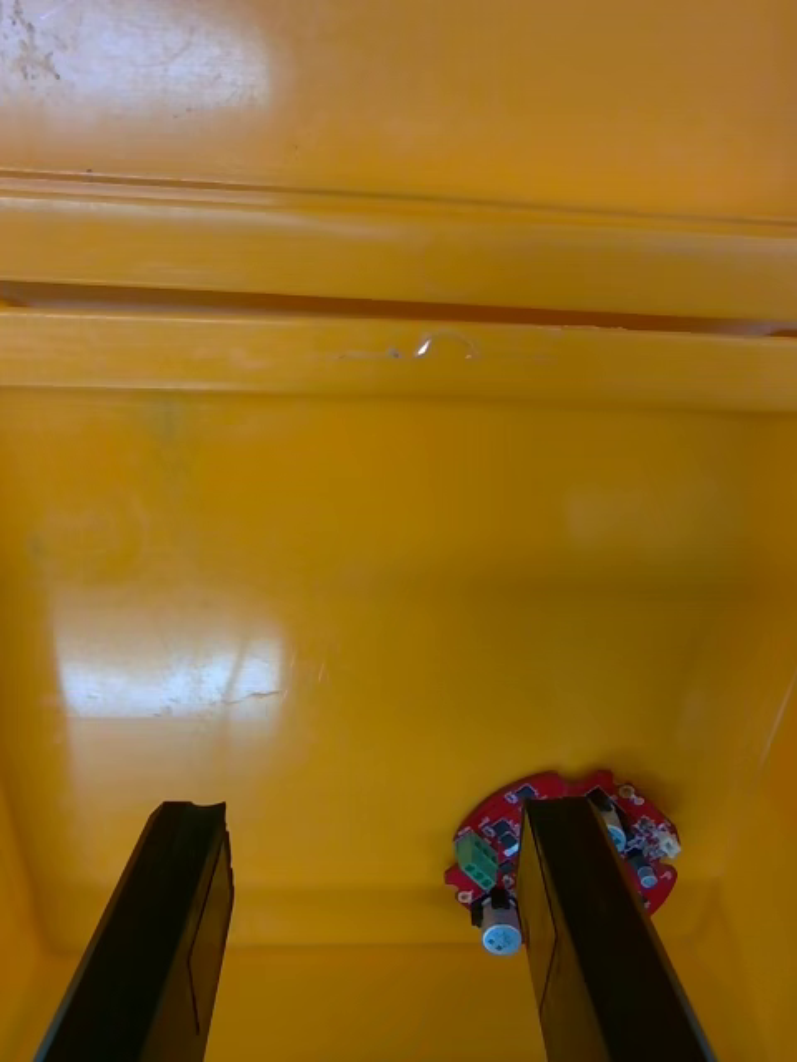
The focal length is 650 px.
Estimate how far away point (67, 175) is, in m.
0.167
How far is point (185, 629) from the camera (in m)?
0.223
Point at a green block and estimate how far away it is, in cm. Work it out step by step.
Pixel: (472, 853)
Endpoints: (457, 839), (495, 877)
Apparent size = √((495 − 457)² + (877 − 839)²) = 54 px
Actual size ≈ 2.1 cm
Depth = focal length × actual size / apparent size = 650 × 2.1 / 54 = 25.3 cm
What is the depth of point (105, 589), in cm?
21.6
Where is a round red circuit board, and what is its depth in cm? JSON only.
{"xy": [498, 820], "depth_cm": 26.0}
